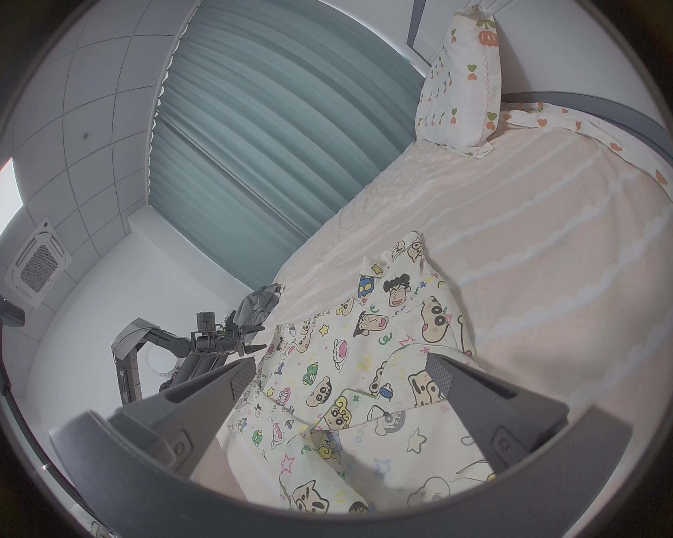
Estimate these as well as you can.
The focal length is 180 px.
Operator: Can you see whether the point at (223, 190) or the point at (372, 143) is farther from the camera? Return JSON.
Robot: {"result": "point at (223, 190)"}
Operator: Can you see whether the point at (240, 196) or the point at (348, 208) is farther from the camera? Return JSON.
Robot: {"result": "point at (240, 196)"}
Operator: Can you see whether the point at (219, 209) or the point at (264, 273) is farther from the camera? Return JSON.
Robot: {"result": "point at (264, 273)"}
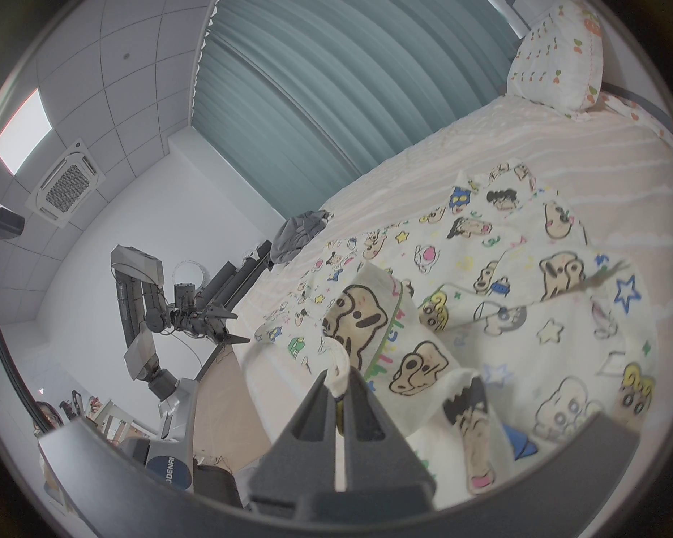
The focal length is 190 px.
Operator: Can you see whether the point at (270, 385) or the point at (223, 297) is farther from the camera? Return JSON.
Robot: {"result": "point at (223, 297)"}
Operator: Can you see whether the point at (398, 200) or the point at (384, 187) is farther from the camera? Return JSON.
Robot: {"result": "point at (384, 187)"}
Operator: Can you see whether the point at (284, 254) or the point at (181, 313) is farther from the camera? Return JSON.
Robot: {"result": "point at (284, 254)"}
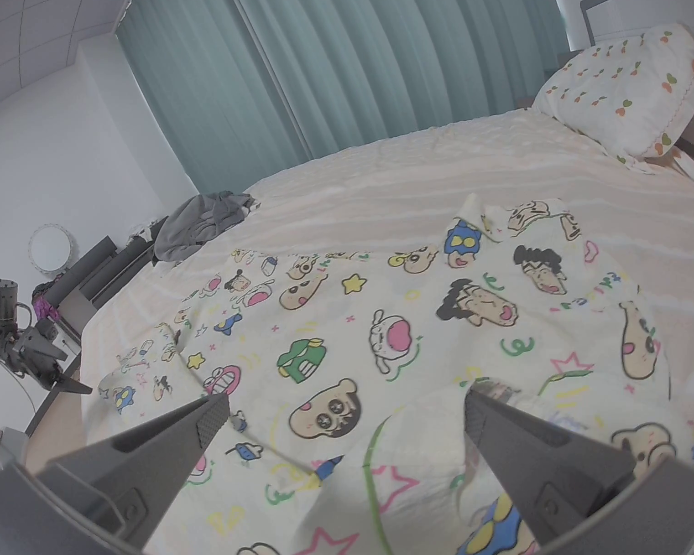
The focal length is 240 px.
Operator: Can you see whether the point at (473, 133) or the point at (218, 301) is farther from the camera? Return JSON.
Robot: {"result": "point at (473, 133)"}
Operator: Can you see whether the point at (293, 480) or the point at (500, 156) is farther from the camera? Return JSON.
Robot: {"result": "point at (500, 156)"}
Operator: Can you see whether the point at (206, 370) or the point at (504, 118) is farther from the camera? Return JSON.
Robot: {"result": "point at (504, 118)"}
